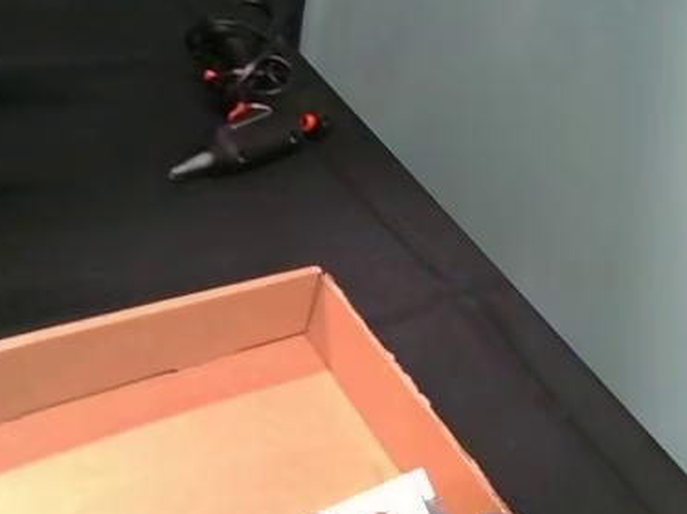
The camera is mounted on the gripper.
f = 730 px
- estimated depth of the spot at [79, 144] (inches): 16.6
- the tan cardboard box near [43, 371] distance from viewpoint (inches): 10.7
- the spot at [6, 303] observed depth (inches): 12.7
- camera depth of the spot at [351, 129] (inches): 19.9
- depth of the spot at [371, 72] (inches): 39.2
